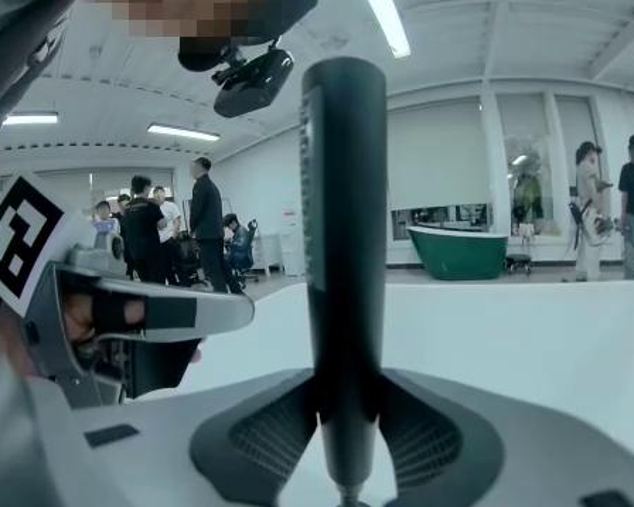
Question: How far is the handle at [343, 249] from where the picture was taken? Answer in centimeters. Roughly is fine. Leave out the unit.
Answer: 7

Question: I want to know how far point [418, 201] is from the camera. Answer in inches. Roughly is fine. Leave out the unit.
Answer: 115

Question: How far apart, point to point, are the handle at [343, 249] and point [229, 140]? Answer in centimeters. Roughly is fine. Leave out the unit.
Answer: 502

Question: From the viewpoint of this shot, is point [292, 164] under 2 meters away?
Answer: No.

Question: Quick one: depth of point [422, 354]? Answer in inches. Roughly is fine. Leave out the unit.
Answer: 20

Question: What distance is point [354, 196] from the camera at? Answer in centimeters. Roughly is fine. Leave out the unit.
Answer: 7

